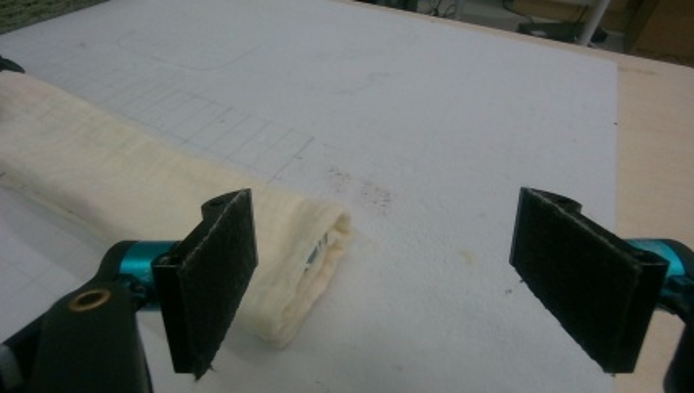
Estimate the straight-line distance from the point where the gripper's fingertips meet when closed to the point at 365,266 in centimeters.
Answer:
7.7

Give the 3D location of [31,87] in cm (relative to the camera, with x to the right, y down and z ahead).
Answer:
(-23.2, -8.0, 26.1)

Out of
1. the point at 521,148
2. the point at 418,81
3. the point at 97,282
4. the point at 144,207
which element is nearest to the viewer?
the point at 97,282

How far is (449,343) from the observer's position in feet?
0.515

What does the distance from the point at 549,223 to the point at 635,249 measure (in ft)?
0.065

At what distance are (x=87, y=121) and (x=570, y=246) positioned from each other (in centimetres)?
28.3

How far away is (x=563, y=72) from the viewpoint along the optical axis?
33.6 cm

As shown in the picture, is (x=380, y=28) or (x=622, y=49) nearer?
(x=380, y=28)

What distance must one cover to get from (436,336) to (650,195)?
0.180 m

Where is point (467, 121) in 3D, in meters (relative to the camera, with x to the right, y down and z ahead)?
(0.094, -0.057, 0.276)

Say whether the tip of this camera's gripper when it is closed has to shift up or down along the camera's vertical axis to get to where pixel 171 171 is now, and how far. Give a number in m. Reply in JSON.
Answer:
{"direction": "up", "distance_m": 0.021}

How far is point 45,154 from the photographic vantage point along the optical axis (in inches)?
8.48

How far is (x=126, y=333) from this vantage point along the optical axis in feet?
0.168

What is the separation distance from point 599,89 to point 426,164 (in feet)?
0.665

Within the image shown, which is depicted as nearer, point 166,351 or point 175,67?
point 166,351

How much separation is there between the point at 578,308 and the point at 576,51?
0.410 m

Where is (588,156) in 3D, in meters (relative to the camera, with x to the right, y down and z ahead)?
(0.170, -0.028, 0.249)

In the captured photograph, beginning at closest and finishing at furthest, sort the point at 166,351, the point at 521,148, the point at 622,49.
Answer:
the point at 166,351, the point at 521,148, the point at 622,49

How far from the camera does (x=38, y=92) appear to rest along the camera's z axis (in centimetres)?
26.0

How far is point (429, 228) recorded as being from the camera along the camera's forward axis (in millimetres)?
201

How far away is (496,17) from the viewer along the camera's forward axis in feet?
7.358

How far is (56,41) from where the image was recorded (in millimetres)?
369

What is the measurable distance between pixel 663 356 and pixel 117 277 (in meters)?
0.216

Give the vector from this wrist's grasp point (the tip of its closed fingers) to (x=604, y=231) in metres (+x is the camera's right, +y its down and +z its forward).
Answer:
(0.046, 0.001, -0.038)

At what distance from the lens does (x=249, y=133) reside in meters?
0.262

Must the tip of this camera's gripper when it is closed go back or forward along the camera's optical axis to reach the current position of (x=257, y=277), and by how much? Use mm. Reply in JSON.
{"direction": "forward", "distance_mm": 47}

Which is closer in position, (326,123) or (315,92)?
(326,123)
